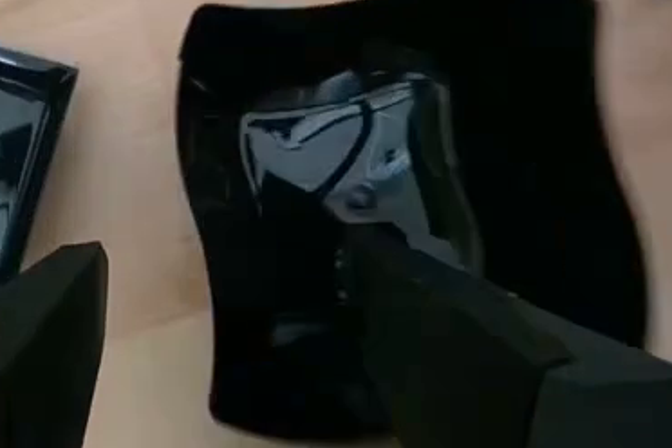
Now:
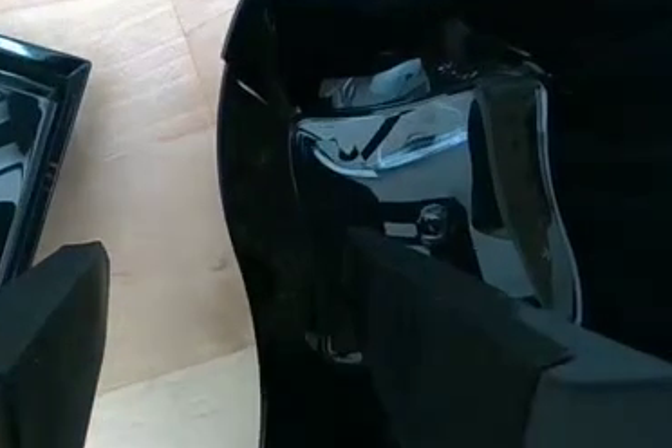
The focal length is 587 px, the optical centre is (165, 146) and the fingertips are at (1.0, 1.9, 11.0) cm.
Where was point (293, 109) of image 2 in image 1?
[243, 107]
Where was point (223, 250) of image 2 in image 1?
[187, 225]
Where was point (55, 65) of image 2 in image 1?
[48, 73]
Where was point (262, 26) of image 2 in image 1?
[208, 38]
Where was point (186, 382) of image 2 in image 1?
[156, 338]
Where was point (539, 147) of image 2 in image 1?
[443, 135]
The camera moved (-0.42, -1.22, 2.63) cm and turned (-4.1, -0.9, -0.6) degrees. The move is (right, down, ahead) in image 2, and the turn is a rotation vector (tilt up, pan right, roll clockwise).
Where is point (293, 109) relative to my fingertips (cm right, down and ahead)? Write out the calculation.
In image 1: (243, 107)
Lens distortion: small
With the camera's turn undone = (243, 107) rotated by (4.1, 0.9, 0.6) degrees = (254, 65)
Disparity in y = 65 - 109 = -44 px
Pixels from centre = 65 - 146 = -81 px
Depth = (focal length * move down - pixels from centre * move ahead) / disparity = (587 * (-1.22) - (-81) * 2.63) / (-44) = (-716.14 - (-213.03)) / (-44) = -503.11 / (-44) = 11.4 cm
Right of the camera = (x - centre x) * depth / focal length = (293 - 165) * 11.4 / 587 = 2.5 cm
Down from the camera = (y - centre y) * depth / focal length = (109 - 146) * 11.4 / 587 = -0.7 cm
Offset = (right, down, depth) - fingertips = (2.5, -0.7, 11.4) - (1.0, 1.9, 11.0) = (1.5, -2.6, 0.4) cm
Would the fingertips close on that exact spot? no
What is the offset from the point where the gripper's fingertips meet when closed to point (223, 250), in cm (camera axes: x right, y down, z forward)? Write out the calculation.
In image 1: (187, 225)
Lens distortion: small
With the camera's turn undone = (187, 225) rotated by (4.1, 0.9, 0.6) degrees = (195, 183)
Disparity in y = 183 - 250 = -67 px
Pixels from centre = 183 - 146 = 37 px
Depth = (focal length * move down - pixels from centre * move ahead) / disparity = (587 * (-1.22) - 37 * 2.63) / (-67) = (-716.14 - 97.31) / (-67) = -813.45 / (-67) = 12.1 cm
Right of the camera = (x - centre x) * depth / focal length = (223 - 165) * 12.1 / 587 = 1.2 cm
Down from the camera = (y - centre y) * depth / focal length = (250 - 146) * 12.1 / 587 = 2.1 cm
Offset = (right, down, depth) - fingertips = (1.2, 2.1, 12.1) - (1.0, 1.9, 11.0) = (0.2, 0.2, 1.1) cm
Would the fingertips close on that exact spot? maybe
